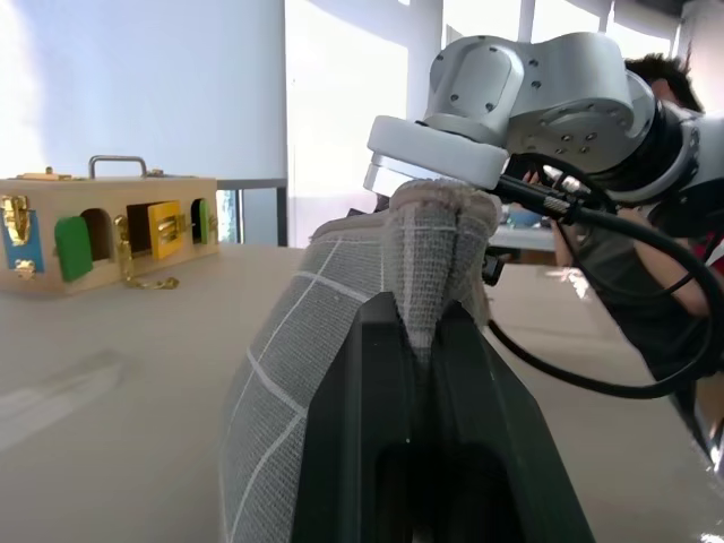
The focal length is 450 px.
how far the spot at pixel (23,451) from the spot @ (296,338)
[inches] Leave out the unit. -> 8
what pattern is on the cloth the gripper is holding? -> it has a checked pattern of thin, pale lines.
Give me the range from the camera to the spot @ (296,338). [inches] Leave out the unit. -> 5
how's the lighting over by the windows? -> very bright and washed out
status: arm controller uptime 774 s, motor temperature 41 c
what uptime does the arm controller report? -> 774 s
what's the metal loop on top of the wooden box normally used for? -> it's a handle for lifting and carrying the box.
